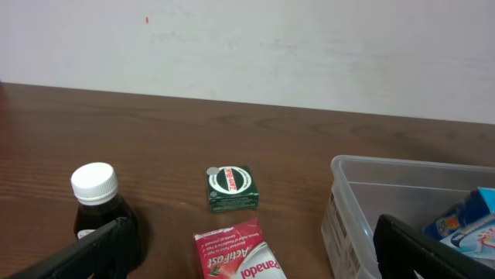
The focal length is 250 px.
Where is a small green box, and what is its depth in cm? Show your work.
Position in the image: (233, 190)
Opposite edges: (207, 190), (255, 186)
Apparent span = sqrt((255 - 207)^2 + (190 - 186)^2) = 48 px
Actual span ≈ 6.3 cm
Distance = focal length * actual span / apparent span = 250 * 6.3 / 48 = 32.8 cm
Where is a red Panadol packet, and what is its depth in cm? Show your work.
Position in the image: (236, 256)
Opposite edges: (201, 266), (269, 249)
Apparent span = sqrt((269 - 201)^2 + (266 - 249)^2) = 70 px
Actual span ≈ 6.5 cm
Distance = focal length * actual span / apparent span = 250 * 6.5 / 70 = 23.2 cm
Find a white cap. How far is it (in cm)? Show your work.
Position in the image: (93, 179)
Opposite edges: (89, 163), (99, 204)
Apparent span = sqrt((99 - 89)^2 + (204 - 163)^2) = 42 px
Actual span ≈ 3.4 cm
Distance = focal length * actual span / apparent span = 250 * 3.4 / 42 = 20.2 cm
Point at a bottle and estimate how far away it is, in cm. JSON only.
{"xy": [104, 206], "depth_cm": 19.8}
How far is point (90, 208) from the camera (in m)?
0.195
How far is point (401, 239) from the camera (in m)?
0.073
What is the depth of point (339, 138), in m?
0.514
